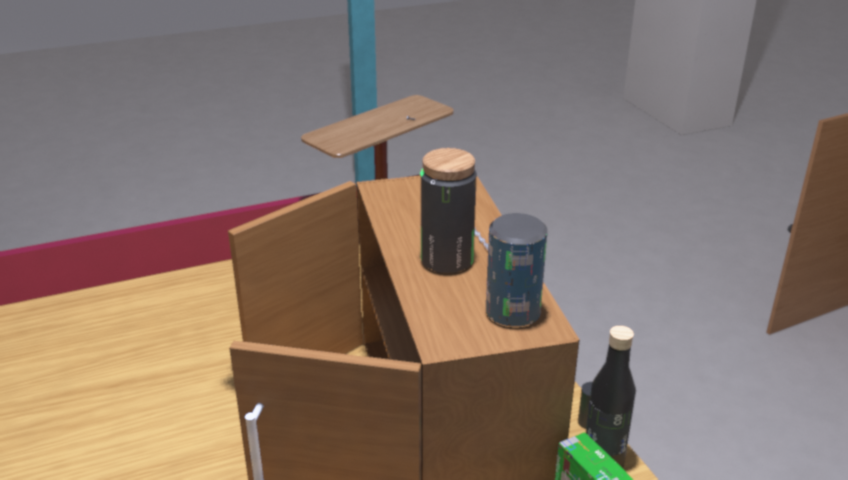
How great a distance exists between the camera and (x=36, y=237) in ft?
10.639

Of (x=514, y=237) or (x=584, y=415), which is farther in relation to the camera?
(x=584, y=415)

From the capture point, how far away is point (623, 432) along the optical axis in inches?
47.84

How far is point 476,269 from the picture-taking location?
114.4 centimetres

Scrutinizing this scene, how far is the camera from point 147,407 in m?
1.376

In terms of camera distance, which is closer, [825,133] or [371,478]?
[371,478]

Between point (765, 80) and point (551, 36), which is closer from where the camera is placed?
point (765, 80)

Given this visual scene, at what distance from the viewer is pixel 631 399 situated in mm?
1189

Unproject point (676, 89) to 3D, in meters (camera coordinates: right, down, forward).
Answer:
(1.136, -0.677, 3.980)

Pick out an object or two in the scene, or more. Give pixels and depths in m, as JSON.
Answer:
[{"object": "can", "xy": [515, 269], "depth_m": 0.989}]

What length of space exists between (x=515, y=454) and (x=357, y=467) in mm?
194

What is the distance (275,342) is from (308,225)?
0.633 ft

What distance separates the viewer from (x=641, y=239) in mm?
3233

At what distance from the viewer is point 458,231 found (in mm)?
1098

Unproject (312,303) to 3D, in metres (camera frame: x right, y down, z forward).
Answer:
(-0.174, 0.099, 1.383)

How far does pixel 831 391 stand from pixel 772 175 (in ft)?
4.541

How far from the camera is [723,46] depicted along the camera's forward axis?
3857 millimetres

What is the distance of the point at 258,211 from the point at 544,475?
2.757 feet
